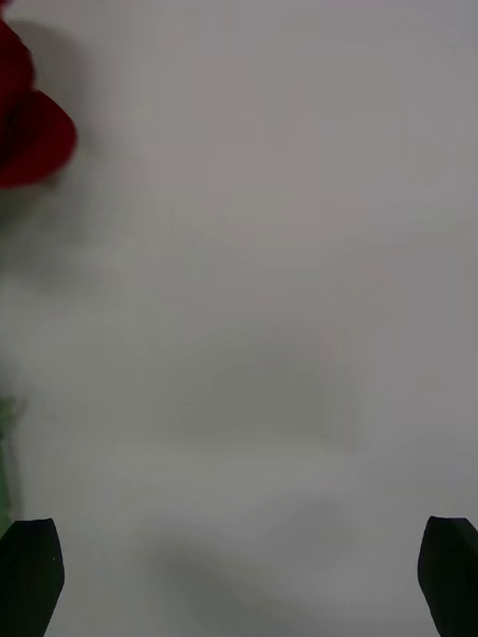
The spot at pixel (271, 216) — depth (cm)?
13.4 cm

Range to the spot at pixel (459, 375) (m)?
0.128 m

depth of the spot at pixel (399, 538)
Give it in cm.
13.1 cm

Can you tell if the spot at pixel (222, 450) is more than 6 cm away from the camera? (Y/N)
Y

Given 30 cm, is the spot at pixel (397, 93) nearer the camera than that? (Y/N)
Y

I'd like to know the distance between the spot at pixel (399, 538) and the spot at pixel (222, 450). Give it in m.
0.063 m

